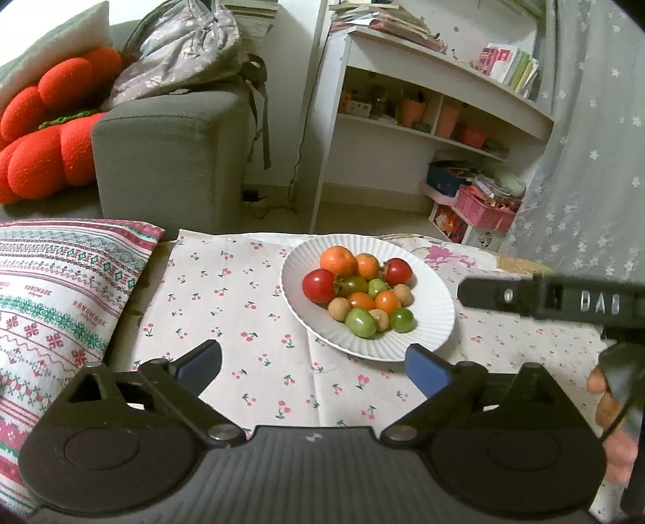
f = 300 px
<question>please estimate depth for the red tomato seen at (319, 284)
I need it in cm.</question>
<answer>31.8</answer>
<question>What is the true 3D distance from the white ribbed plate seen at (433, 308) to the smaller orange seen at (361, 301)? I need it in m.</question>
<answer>0.095</answer>
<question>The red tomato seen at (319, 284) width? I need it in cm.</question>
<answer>3.5</answer>
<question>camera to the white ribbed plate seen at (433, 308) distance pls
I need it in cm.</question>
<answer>34.7</answer>
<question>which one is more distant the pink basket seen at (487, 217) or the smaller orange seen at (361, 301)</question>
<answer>pink basket</answer>
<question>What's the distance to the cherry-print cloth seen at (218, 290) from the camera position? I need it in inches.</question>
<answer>14.1</answer>
